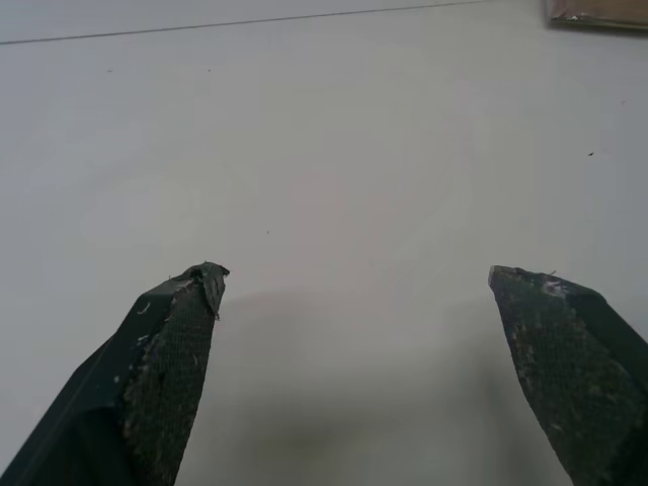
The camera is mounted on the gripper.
The distance between the lens and the point at <609, 323> is 66 mm.
The point at <625, 325> appears at a camera distance of 65 mm.
The distance between the lens and the point at <151, 419> is 63 mm.
The distance between the lens and the point at <579, 339> is 68 mm.
